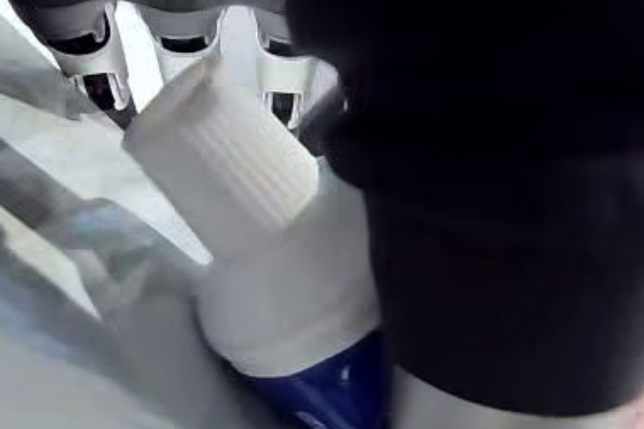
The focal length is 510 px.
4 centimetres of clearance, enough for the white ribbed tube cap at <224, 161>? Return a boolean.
True
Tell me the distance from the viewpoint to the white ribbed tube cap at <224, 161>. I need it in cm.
Approximately 8.2 centimetres.
